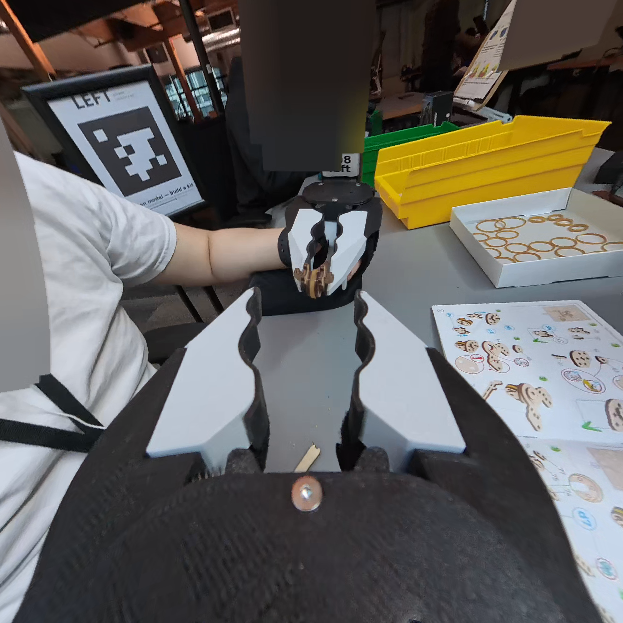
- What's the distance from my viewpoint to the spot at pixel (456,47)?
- 373.0 centimetres
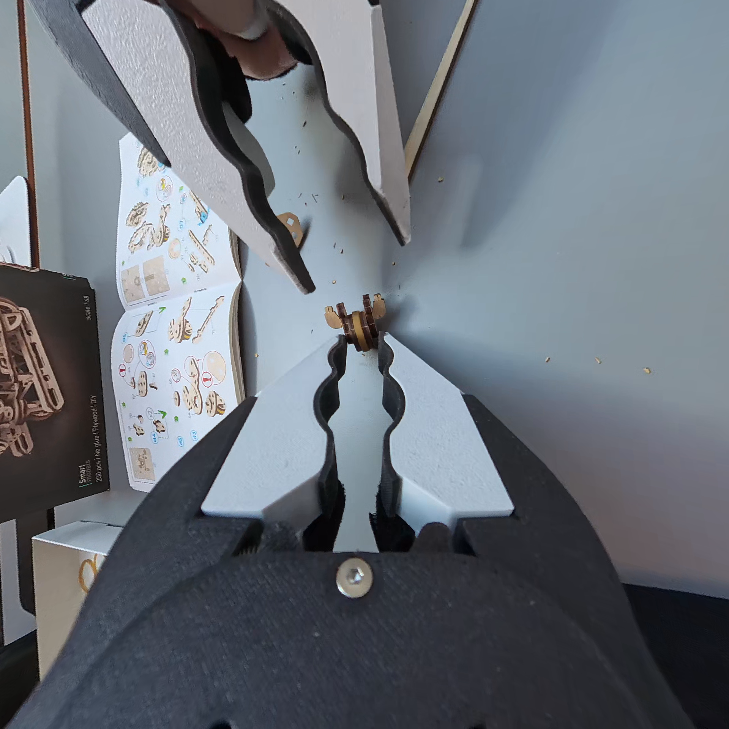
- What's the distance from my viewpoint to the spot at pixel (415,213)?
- 15.0 centimetres
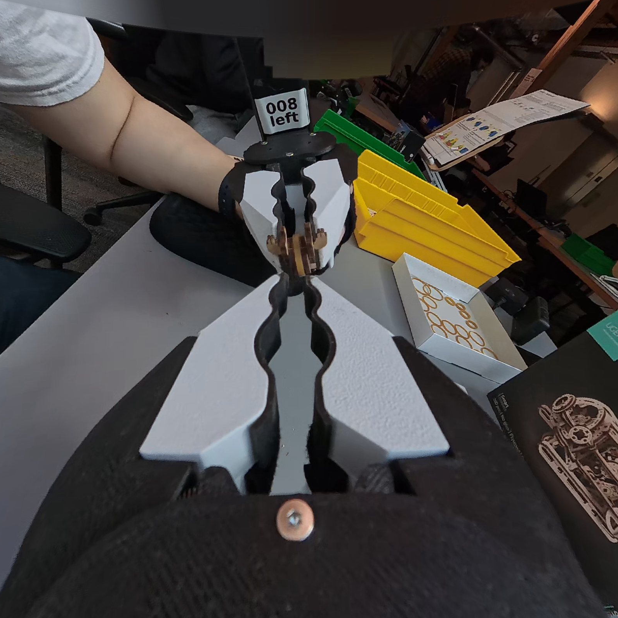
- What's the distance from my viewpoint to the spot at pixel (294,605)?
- 4.3 centimetres
